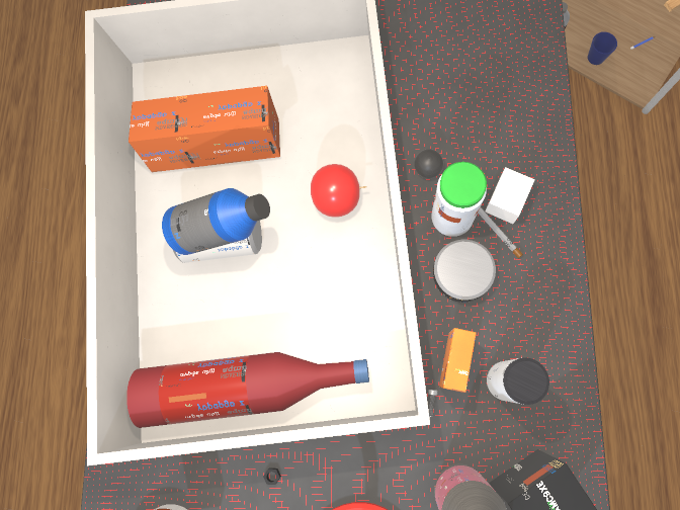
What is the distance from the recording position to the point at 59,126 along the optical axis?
1.81 metres

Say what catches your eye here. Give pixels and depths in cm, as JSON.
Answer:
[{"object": "jar", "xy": [458, 198], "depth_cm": 67.9}, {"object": "box", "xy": [205, 129], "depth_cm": 79.6}, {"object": "pencil", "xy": [500, 233], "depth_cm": 80.7}, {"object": "bottle", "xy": [213, 221], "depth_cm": 68.2}]

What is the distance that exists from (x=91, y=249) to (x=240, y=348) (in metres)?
0.23

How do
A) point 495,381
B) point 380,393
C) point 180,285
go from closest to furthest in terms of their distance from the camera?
1. point 495,381
2. point 380,393
3. point 180,285

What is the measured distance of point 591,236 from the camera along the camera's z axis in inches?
62.10

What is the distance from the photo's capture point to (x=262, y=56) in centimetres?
91.1

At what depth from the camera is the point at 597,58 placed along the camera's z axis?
1.63 m

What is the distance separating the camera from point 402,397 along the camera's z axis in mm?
778

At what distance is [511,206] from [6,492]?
1550 millimetres

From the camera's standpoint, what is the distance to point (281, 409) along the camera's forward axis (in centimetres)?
73.8

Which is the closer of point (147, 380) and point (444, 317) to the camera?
point (147, 380)

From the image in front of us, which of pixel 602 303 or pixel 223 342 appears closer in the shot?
pixel 223 342

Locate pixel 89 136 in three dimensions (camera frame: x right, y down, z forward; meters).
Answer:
(-0.327, -0.156, 0.777)

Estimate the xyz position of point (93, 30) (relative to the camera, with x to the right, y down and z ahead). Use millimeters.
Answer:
(-336, -307, 812)

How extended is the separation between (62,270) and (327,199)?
122.0 centimetres

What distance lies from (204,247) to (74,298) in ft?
3.74

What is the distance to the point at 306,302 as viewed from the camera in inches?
32.27

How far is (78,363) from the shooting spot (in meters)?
1.65
